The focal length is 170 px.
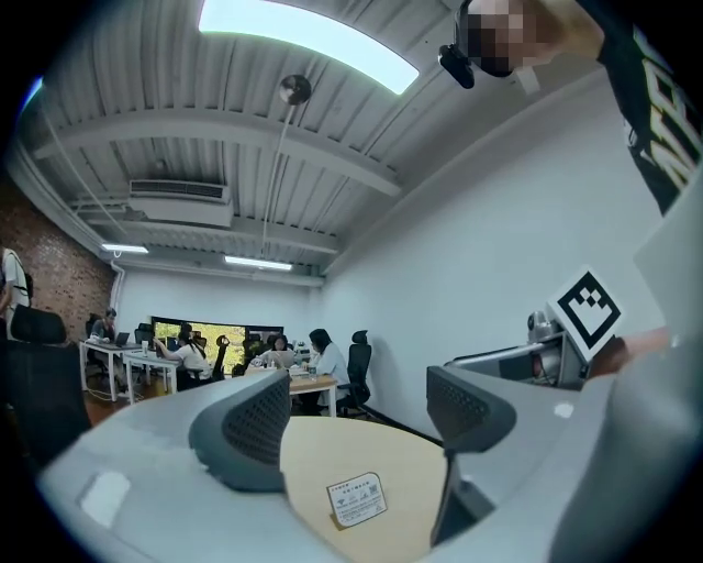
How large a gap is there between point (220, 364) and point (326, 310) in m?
2.245

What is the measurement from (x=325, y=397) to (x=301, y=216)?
8.080 feet

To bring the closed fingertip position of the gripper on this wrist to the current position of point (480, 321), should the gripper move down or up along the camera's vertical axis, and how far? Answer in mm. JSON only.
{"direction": "down", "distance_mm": 201}

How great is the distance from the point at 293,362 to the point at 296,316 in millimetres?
2332

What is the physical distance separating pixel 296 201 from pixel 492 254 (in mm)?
2353

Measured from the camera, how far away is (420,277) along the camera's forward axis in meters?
1.559

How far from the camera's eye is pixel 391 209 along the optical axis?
1.815m

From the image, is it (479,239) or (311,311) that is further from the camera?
(311,311)

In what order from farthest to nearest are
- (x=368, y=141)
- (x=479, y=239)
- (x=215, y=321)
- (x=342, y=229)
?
(x=215, y=321), (x=342, y=229), (x=368, y=141), (x=479, y=239)

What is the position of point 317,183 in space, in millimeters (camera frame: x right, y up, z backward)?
(-475, 1276, -1825)

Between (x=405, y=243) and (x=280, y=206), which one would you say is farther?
(x=280, y=206)

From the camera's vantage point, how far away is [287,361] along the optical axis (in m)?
1.823

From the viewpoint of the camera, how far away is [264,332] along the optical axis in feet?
12.028

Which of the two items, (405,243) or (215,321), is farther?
(215,321)

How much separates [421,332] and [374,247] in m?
1.297

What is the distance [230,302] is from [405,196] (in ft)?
13.497

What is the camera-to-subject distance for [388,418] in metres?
1.678

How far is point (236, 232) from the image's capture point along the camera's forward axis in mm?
2155

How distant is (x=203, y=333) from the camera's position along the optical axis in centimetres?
292.8

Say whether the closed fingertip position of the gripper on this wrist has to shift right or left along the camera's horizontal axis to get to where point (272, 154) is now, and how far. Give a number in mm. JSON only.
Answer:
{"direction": "left", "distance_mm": 888}

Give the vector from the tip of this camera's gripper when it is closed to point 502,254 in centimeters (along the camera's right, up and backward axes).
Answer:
(100.3, 27.6, -81.5)

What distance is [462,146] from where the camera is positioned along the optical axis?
3.310 feet

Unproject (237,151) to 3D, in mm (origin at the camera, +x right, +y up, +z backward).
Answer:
(-1255, 1433, -1240)

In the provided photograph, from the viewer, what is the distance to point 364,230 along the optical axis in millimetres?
2294

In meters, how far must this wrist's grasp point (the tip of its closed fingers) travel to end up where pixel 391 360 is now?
1.887

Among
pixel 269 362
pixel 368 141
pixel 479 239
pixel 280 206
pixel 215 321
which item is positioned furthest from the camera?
pixel 215 321

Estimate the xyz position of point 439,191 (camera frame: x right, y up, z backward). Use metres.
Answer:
(0.805, 0.918, -1.384)
